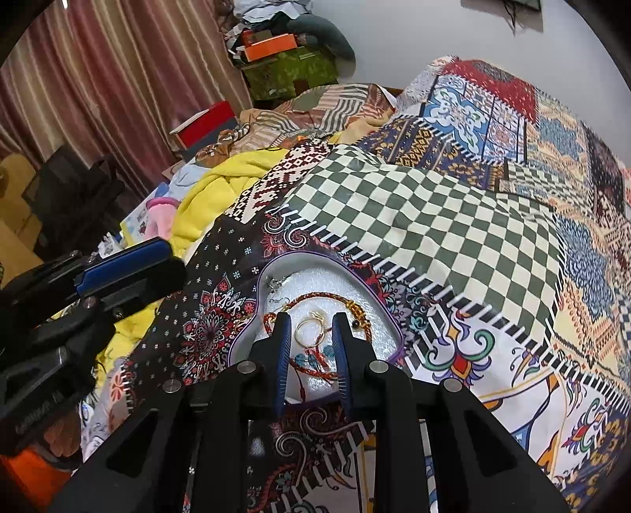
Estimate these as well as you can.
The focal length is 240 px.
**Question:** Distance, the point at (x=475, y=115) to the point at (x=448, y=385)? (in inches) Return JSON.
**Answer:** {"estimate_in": 19}

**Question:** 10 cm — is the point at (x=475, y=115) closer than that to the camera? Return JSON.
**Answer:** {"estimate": false}

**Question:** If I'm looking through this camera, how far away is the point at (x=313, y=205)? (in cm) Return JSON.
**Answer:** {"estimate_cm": 21}

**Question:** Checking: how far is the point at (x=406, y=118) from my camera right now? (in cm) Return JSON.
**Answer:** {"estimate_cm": 33}

